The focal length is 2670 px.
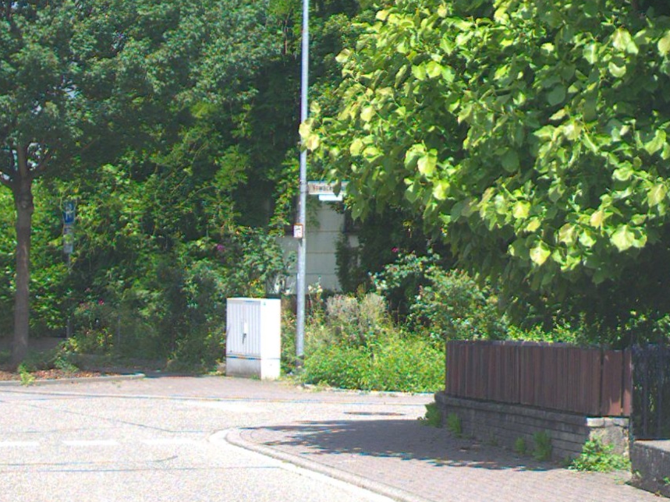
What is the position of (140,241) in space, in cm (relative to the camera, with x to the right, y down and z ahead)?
(-328, -16, 4528)

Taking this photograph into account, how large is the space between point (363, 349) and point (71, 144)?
17.1 ft

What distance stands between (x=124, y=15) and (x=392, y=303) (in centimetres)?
548

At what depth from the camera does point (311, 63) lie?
4335cm

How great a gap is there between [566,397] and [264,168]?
21995 mm

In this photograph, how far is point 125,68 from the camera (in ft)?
119

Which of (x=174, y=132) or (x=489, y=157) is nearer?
(x=489, y=157)

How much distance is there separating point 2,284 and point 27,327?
0.99 metres

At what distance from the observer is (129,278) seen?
1796 inches

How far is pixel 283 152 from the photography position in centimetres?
4401

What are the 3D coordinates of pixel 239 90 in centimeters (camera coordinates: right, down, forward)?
(-132, -223, 3730)

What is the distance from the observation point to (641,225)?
65.0 feet

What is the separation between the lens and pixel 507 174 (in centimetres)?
2131

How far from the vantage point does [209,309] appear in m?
42.3

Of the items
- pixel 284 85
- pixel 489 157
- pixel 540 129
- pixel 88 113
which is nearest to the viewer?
pixel 540 129

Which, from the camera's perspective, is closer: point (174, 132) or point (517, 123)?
point (517, 123)

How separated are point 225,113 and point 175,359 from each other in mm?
4150

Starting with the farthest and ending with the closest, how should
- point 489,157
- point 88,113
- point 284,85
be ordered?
point 284,85 → point 88,113 → point 489,157

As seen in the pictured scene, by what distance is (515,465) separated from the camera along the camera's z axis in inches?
854

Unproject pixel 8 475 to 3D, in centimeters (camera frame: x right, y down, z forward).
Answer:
(-262, 179, 2142)

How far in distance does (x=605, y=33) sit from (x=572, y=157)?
1067mm

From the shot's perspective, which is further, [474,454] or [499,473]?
[474,454]

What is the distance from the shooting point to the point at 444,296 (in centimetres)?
3891
